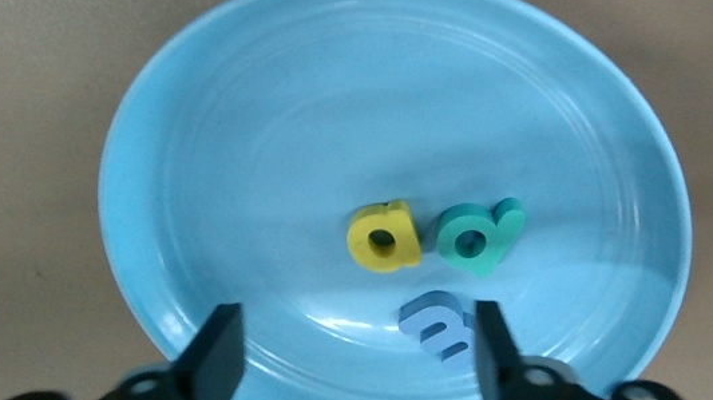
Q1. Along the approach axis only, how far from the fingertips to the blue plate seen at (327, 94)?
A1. around 1.4 cm

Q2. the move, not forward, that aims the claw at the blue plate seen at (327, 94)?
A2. 1.1 cm to the left, then 7.2 cm up

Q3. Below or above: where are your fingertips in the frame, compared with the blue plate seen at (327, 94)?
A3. below

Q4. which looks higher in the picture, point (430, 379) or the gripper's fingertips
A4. the gripper's fingertips

